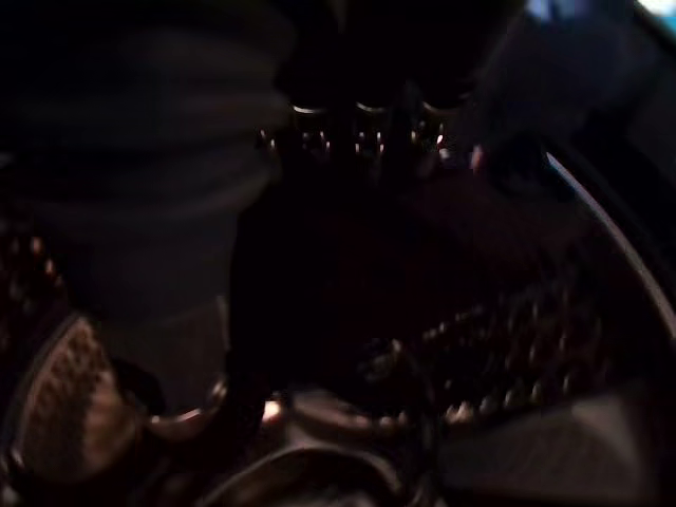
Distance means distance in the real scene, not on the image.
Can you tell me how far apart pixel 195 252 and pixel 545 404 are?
12.4cm

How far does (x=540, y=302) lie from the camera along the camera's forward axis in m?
0.14

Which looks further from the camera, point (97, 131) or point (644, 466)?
point (644, 466)

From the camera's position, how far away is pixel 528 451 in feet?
0.42

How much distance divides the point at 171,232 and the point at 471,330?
13.7cm

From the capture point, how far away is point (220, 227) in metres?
0.07

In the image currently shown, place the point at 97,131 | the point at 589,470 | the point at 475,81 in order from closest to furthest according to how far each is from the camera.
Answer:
the point at 97,131 → the point at 475,81 → the point at 589,470

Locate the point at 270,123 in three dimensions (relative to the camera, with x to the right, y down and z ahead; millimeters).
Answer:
(-11, -30, 70)

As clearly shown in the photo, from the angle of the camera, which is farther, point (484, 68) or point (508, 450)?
point (508, 450)

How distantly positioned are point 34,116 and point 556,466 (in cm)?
18.4

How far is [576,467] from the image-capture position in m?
0.12

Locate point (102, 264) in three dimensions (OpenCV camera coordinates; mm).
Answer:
(-46, -1, 71)

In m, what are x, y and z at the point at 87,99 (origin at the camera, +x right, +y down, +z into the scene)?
(-0.043, -0.031, 0.061)

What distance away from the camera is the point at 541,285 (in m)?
0.15

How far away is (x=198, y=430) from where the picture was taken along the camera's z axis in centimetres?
13.1

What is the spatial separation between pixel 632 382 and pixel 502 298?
2.13 inches

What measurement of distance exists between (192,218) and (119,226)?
13 mm

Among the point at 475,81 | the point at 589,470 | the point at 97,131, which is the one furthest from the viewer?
the point at 589,470

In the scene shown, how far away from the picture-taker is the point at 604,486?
15.7cm

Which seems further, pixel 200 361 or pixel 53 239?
pixel 200 361

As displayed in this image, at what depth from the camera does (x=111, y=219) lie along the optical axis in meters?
0.06

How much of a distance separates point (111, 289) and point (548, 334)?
14.0 cm

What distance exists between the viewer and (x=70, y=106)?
2.40 inches
